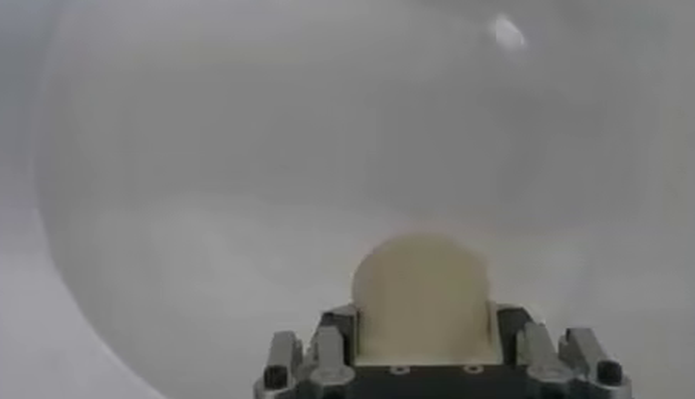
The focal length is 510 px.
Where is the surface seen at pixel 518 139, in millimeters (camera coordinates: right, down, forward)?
(106, -37, 305)

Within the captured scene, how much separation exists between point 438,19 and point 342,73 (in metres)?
0.064

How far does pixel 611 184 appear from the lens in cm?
31.5

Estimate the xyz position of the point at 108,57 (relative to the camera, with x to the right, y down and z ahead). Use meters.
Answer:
(-0.121, -0.072, 0.272)

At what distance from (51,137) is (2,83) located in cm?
4.2

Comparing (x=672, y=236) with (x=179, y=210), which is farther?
(x=672, y=236)

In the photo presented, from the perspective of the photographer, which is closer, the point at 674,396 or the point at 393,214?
the point at 393,214

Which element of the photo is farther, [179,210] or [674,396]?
[674,396]

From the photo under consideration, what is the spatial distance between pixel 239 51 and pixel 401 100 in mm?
94

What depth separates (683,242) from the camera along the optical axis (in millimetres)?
326

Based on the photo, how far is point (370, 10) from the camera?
28.8 cm

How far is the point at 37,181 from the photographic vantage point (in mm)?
276

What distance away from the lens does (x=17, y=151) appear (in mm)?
287

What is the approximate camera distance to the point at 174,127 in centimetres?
28.4

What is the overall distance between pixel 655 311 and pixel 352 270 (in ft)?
0.703

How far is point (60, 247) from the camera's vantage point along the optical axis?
280 mm

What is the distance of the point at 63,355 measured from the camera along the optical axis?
29.8 centimetres

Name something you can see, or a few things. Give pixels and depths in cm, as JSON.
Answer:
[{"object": "round plate", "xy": [213, 187], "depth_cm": 29.0}]
